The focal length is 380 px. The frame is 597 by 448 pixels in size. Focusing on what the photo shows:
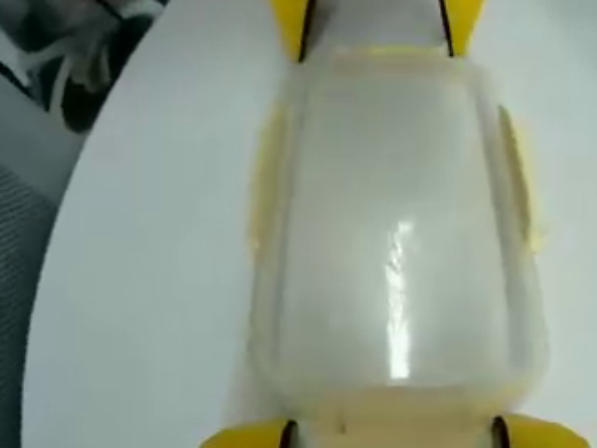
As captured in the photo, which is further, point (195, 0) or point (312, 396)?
point (195, 0)

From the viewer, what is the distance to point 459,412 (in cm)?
11.9

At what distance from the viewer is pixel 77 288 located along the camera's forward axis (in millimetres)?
176

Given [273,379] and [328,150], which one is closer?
[273,379]

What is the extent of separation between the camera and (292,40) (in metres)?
0.204

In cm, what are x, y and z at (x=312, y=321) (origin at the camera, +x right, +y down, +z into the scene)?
(0.5, 3.7, 14.6)

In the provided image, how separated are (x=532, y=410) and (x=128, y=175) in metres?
0.224

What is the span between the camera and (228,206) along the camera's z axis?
0.584ft

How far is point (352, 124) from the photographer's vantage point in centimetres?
18.8

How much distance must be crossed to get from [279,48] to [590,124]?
193 mm

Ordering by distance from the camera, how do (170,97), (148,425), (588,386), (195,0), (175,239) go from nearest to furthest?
(588,386)
(148,425)
(175,239)
(170,97)
(195,0)

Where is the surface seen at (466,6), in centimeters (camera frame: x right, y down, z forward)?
(7.9, -11.3, 16.0)

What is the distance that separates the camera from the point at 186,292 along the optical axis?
163 mm

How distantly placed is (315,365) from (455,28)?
176 millimetres

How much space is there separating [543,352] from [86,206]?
0.779 feet

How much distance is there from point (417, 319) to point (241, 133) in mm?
127

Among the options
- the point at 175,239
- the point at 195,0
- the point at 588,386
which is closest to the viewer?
the point at 588,386

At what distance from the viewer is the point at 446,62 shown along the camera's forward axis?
200 millimetres

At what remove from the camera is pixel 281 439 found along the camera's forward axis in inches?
3.65

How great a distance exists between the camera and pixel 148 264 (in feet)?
0.567

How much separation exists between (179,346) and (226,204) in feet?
0.220

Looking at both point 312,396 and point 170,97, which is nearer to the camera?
point 312,396

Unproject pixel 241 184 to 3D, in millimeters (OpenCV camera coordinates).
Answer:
(-28, -18, 182)
